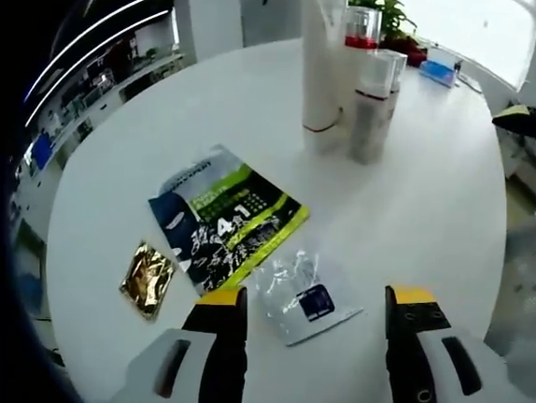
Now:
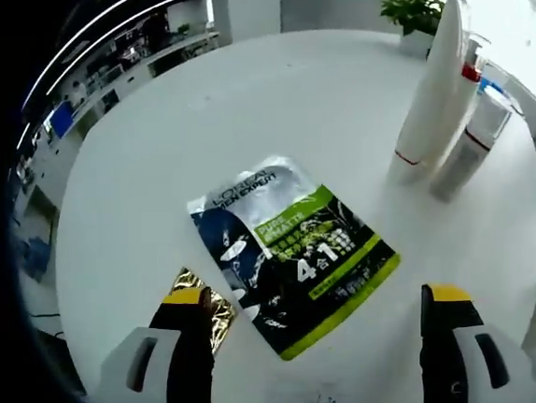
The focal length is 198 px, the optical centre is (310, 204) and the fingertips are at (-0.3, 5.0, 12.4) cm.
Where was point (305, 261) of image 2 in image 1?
[224, 219]
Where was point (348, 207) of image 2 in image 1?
[264, 176]
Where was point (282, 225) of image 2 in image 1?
[210, 196]
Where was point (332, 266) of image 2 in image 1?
[245, 220]
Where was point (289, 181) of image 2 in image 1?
[219, 165]
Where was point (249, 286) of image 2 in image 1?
[185, 245]
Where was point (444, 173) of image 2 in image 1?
[352, 135]
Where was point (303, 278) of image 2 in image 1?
[221, 232]
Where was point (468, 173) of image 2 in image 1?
[371, 128]
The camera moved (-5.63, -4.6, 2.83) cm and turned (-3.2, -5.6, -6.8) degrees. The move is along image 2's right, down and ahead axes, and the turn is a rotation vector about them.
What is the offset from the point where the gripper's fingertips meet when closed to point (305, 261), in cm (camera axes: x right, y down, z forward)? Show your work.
Same point in image 1: (224, 219)
Lens distortion: small
With the camera's turn undone = (224, 219) rotated by (3.2, 5.6, 6.8) degrees = (246, 199)
Disparity in y = 199 - 261 = -62 px
Pixels from centre = 199 - 204 = -5 px
Depth = (focal length * move down - pixels from centre * move ahead) / disparity = (198 * (-4.6) - (-5) * 2.83) / (-62) = (-910.8 - (-14.15)) / (-62) = -896.65 / (-62) = 14.5 cm
Right of the camera = (x - centre x) * depth / focal length = (305 - 310) * 14.5 / 198 = -0.4 cm
Down from the camera = (y - centre y) * depth / focal length = (261 - 204) * 14.5 / 198 = 4.2 cm
Offset = (right, down, depth) - fingertips = (-0.4, 4.2, 14.5) - (-0.3, 5.0, 12.4) = (-0.1, -0.8, 2.1) cm
Between the fingers? no
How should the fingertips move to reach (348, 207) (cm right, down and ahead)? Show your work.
Same point in image 1: (264, 176)
Lens distortion: small
With the camera's turn undone = (264, 176) rotated by (3.2, 5.6, 6.8) degrees = (288, 161)
Disparity in x = 288 - 348 = -60 px
Pixels from centre = 288 - 310 = -22 px
Depth = (focal length * move right - pixels from centre * move ahead) / disparity = (198 * (-5.63) - (-22) * 2.83) / (-60) = (-1114.74 - (-62.26)) / (-60) = -1052.48 / (-60) = 17.5 cm
Right of the camera = (x - centre x) * depth / focal length = (348 - 310) * 17.5 / 198 = 3.4 cm
Down from the camera = (y - centre y) * depth / focal length = (207 - 204) * 17.5 / 198 = 0.3 cm
Offset = (right, down, depth) - fingertips = (3.4, 0.3, 17.5) - (-0.3, 5.0, 12.4) = (3.7, -4.7, 5.1) cm
Between the fingers? no
